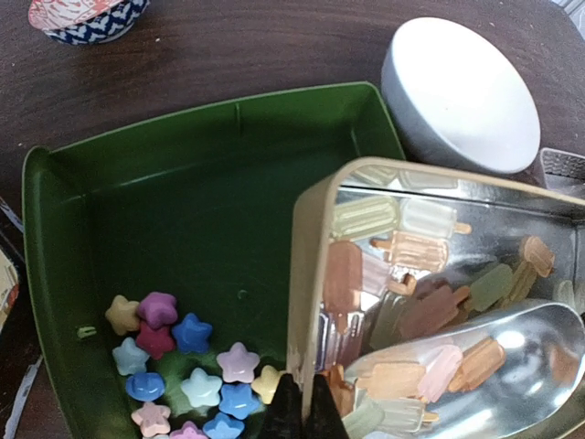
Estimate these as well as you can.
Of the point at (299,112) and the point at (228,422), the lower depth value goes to the point at (228,422).
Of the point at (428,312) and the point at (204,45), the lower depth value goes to the point at (428,312).
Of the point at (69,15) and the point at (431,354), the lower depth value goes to the point at (431,354).
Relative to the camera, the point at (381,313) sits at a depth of 0.113 m.
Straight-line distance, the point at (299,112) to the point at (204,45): 0.114 m.
